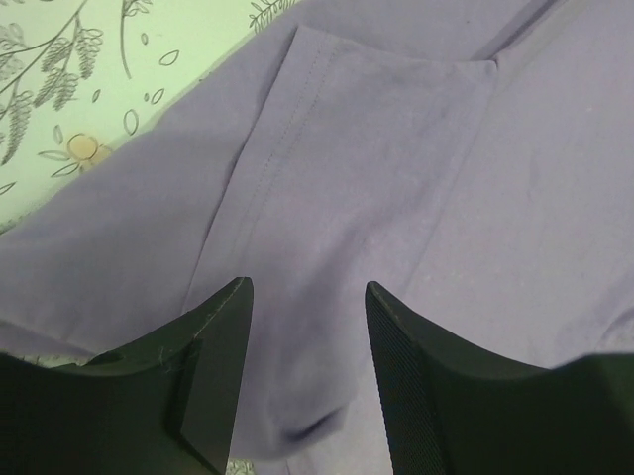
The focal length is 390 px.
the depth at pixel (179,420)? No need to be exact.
3 in

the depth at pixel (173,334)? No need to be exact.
4 in

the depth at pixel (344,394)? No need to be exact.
7 in

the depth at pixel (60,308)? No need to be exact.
6 in

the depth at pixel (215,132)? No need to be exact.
7 in

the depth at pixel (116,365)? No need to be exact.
3 in

